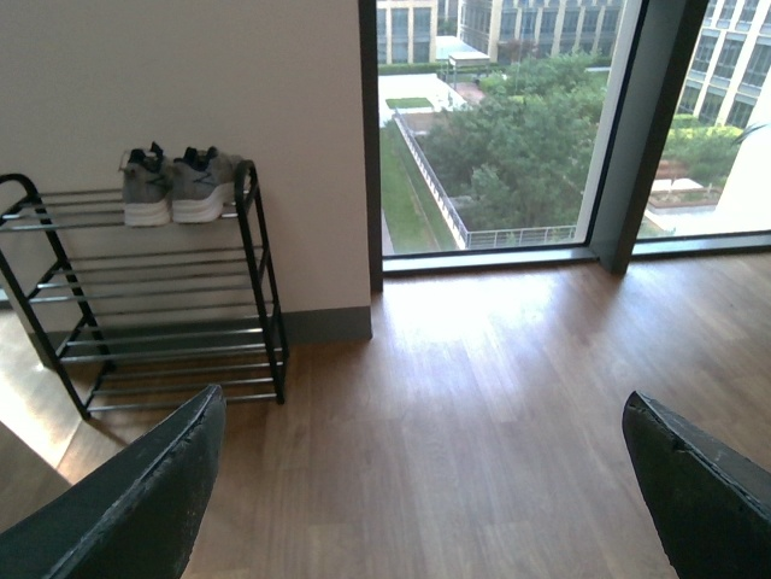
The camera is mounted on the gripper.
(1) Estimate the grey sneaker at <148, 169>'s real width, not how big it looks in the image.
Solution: Approximately 8 cm.
